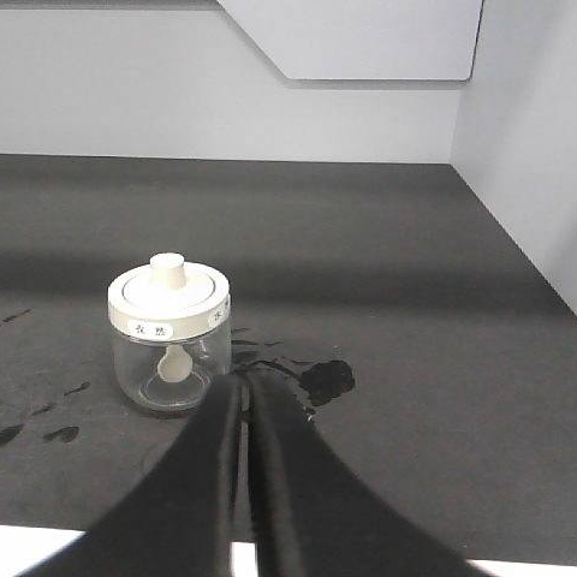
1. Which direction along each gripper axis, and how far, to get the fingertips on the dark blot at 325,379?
2.3 inches right, then 6.3 inches down, then 10.8 inches forward
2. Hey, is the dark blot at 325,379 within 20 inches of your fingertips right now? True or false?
True
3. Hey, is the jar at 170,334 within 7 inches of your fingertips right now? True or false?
False
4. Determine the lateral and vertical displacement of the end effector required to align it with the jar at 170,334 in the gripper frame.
1.8 inches left, then 3.7 inches down
